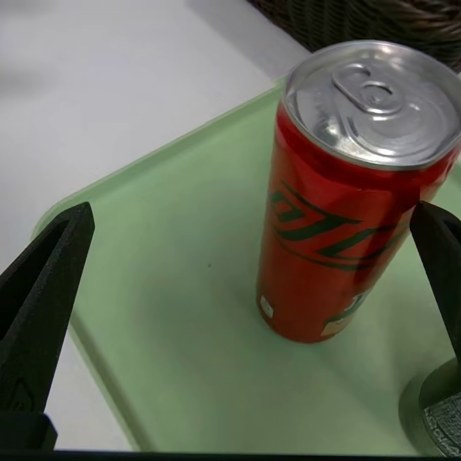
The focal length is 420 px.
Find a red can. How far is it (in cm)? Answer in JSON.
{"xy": [346, 212], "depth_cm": 13.0}
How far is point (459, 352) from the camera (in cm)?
9.3
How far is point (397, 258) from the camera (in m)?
0.26
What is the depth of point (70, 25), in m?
0.37
